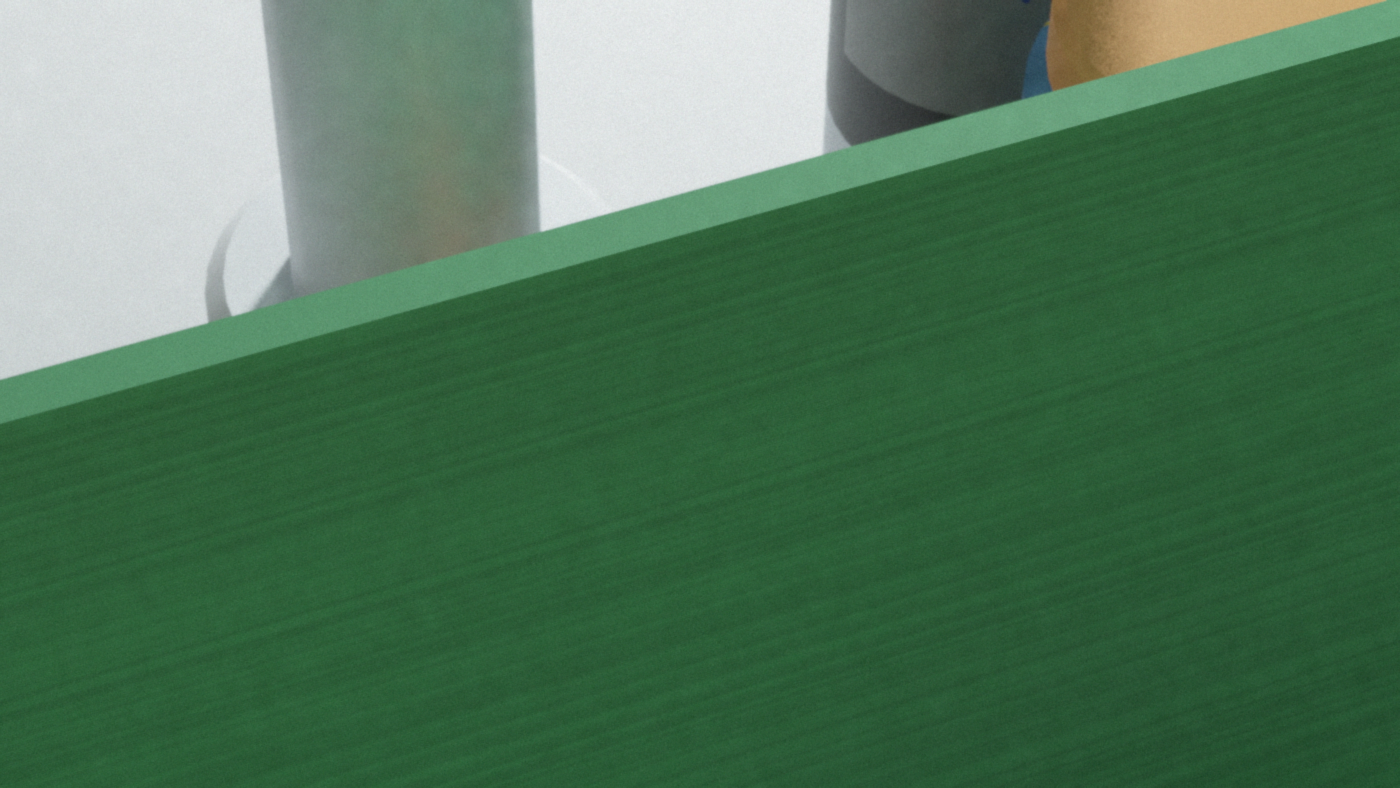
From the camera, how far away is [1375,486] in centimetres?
46.8

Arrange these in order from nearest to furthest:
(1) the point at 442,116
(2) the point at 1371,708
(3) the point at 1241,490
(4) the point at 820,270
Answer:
(4) the point at 820,270 < (3) the point at 1241,490 < (2) the point at 1371,708 < (1) the point at 442,116

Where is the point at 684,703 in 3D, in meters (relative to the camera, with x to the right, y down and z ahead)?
(-0.002, 0.041, 0.440)

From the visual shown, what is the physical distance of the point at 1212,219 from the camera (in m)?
0.41

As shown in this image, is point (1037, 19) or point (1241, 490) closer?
point (1241, 490)

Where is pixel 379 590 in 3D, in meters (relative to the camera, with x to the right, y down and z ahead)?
(-0.039, 0.024, 0.399)

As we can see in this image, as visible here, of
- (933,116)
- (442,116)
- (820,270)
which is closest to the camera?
(820,270)

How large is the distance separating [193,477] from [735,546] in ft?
0.26

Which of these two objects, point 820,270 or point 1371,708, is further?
point 1371,708

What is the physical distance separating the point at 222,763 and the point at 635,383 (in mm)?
73

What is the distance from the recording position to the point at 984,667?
0.46 metres

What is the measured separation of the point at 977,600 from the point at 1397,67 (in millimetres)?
95

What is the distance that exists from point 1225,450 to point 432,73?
0.573ft

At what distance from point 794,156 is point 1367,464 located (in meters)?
0.26

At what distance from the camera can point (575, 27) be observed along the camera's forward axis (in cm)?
72.5

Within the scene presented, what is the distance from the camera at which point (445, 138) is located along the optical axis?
0.57 metres

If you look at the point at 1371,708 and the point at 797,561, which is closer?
the point at 797,561

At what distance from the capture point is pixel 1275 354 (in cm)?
43.5

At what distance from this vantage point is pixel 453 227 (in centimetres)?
59.0

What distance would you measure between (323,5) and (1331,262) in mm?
197

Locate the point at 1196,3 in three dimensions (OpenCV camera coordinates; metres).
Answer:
(0.079, -0.062, 0.525)

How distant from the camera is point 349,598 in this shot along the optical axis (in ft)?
1.30

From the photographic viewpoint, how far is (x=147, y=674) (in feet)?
1.29
